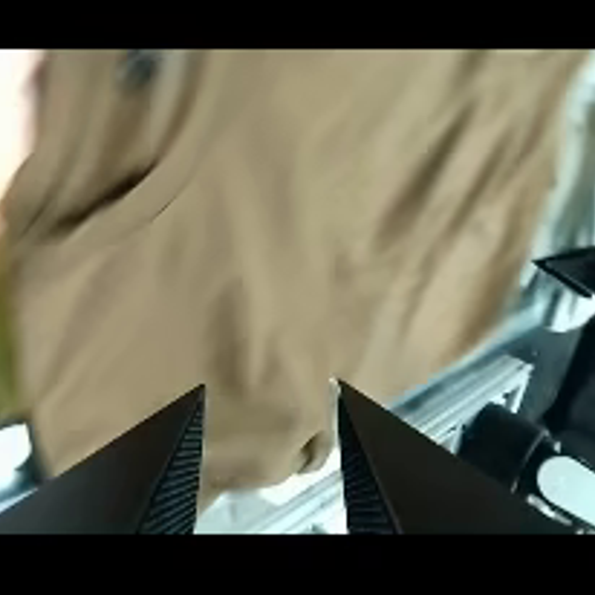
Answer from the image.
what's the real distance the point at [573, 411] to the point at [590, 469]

Best guess: 104.5 centimetres.

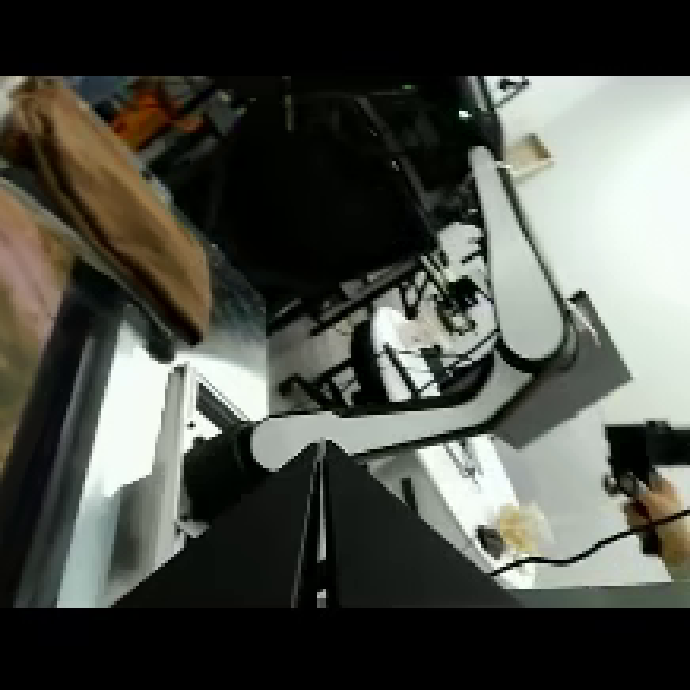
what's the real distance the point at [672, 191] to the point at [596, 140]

Best guess: 75.4 centimetres.

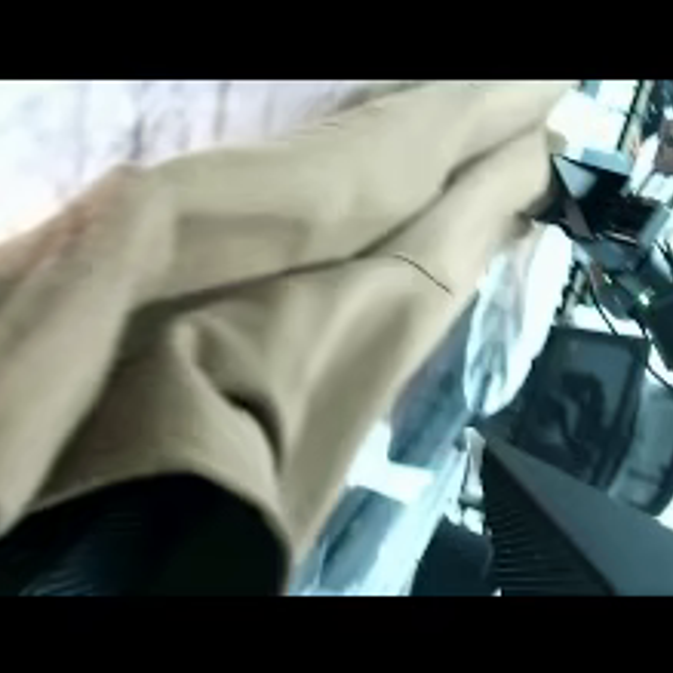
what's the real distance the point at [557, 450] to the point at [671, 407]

Best guess: 26.6 centimetres.

